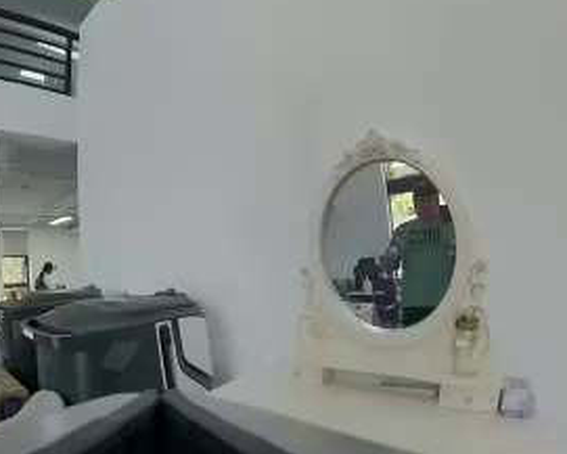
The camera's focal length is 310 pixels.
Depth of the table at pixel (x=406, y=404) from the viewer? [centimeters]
Approx. 94.1 cm
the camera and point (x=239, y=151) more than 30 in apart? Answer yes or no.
Yes
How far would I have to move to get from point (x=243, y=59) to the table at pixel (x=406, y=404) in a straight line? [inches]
Approx. 59.5 in
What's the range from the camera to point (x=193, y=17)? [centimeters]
Approx. 160.4 cm
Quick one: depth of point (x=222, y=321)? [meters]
Approx. 1.460 m
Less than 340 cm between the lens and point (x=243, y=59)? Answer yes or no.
Yes
